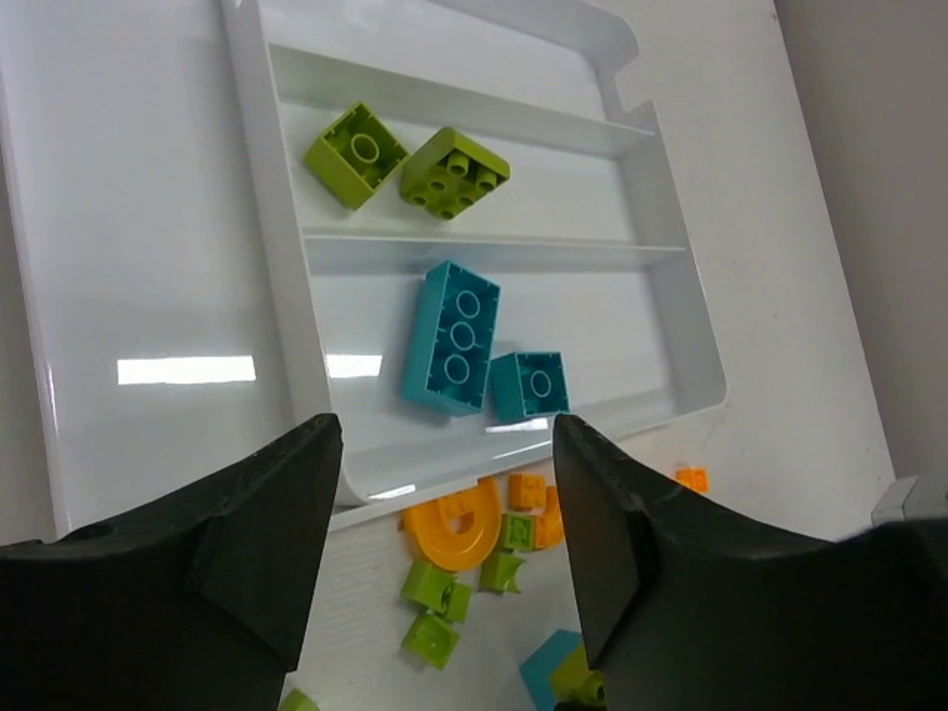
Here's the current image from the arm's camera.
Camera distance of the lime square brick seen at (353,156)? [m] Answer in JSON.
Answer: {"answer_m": 0.246}
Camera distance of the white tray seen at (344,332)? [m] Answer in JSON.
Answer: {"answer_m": 0.250}
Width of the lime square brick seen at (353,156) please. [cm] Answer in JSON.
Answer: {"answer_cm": 3.7}
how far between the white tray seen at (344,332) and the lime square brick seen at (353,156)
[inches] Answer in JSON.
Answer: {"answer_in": 3.0}
